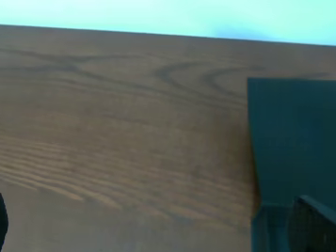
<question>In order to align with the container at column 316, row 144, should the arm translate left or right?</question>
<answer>Right.</answer>
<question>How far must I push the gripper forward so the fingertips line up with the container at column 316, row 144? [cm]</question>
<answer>About 28.2 cm.</answer>
